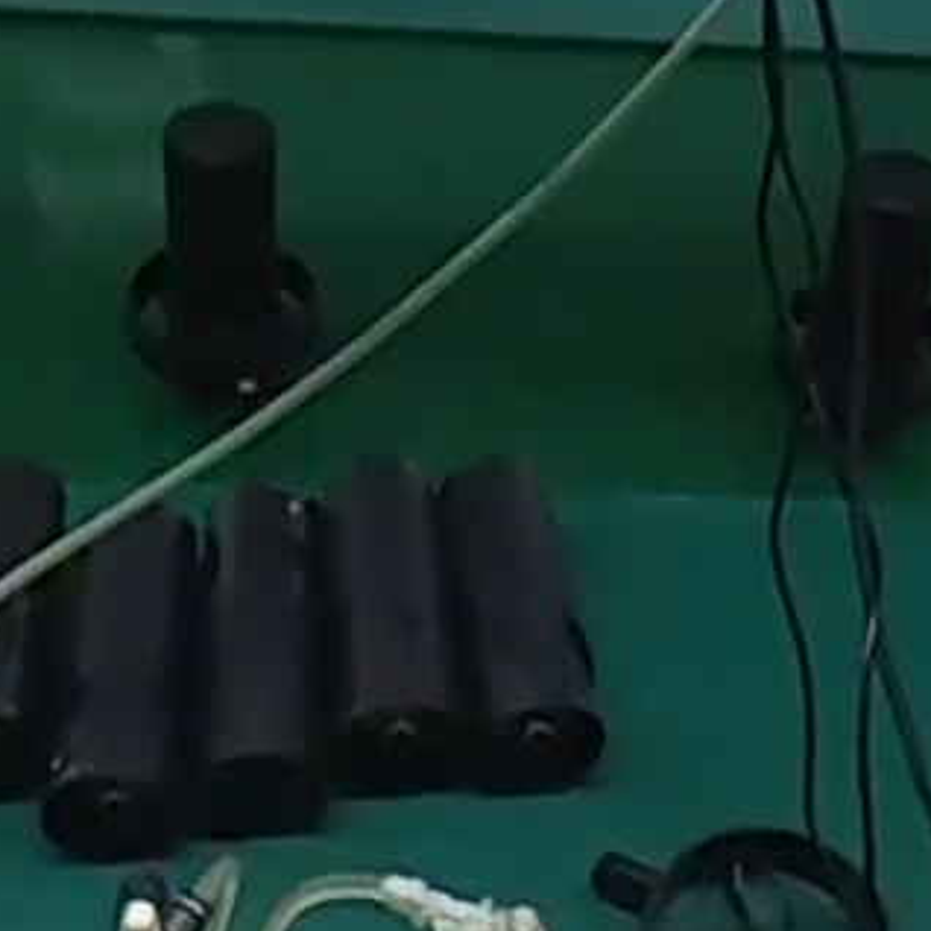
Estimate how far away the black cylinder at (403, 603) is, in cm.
83.6
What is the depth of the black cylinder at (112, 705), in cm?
79.1
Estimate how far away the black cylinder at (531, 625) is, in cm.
84.6
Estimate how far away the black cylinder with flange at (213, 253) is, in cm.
94.4
